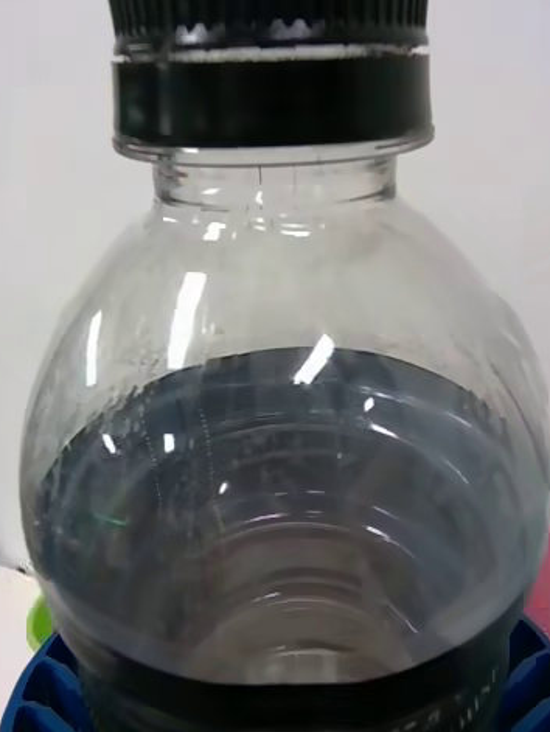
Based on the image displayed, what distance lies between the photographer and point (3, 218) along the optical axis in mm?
638

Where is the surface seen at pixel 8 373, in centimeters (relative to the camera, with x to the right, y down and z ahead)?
(-32.1, 1.0, 74.5)

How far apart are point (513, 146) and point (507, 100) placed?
0.079ft

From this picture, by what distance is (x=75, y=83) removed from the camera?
1.682ft

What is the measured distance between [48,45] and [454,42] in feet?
1.148

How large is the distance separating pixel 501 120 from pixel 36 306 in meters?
0.504

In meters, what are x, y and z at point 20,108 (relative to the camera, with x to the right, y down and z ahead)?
(-0.228, -0.232, 0.561)

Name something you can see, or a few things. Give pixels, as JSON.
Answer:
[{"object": "bottle", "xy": [292, 508]}]

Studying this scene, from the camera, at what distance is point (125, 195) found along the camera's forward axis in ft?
1.728

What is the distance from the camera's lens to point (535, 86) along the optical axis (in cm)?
31.3

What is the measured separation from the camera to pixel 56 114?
53.8 cm

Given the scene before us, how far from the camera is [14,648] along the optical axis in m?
0.770

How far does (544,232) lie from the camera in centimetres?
33.3

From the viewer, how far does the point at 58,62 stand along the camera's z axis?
515 millimetres
